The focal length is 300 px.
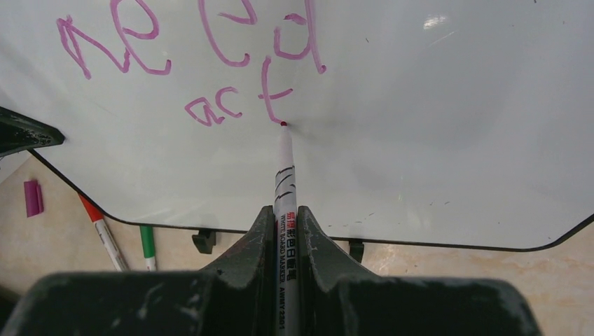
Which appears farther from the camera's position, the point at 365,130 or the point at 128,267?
the point at 128,267

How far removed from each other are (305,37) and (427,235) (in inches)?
8.22

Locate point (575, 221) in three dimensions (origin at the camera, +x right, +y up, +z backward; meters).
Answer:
(0.205, -0.038, -0.221)

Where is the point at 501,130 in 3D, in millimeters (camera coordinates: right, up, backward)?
(109, 21, -160)

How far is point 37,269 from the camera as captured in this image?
359 millimetres

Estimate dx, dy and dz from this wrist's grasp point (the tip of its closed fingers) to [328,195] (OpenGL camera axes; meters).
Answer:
(0.027, 0.001, -0.081)

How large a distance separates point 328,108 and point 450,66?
0.198 ft

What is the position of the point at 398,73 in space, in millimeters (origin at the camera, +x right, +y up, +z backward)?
(47, 44, -139)

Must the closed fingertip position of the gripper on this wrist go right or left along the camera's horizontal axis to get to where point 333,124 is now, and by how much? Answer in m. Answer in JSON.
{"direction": "right", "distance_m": 0.024}

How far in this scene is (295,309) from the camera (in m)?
0.087

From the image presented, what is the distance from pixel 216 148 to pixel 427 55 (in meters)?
0.135

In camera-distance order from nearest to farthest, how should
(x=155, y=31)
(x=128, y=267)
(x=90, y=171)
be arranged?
(x=155, y=31)
(x=90, y=171)
(x=128, y=267)

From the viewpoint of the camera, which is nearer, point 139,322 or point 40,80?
point 139,322

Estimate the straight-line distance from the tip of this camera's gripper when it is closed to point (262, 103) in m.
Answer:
0.060

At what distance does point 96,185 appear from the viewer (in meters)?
0.259

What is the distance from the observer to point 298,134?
180mm

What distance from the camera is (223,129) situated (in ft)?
0.605

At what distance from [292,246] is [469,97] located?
0.371ft

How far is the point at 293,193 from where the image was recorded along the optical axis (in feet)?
0.449

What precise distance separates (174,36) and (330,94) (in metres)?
0.078

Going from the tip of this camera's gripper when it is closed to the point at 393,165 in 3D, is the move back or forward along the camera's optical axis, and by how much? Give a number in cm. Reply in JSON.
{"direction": "forward", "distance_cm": 4.4}

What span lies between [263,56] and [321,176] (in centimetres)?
9.7

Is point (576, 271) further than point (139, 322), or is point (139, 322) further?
point (576, 271)

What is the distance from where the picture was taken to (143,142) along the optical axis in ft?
0.670

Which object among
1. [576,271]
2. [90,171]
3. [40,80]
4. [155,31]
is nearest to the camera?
[155,31]

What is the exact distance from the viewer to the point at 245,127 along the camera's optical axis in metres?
0.180

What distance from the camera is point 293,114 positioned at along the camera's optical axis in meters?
0.168
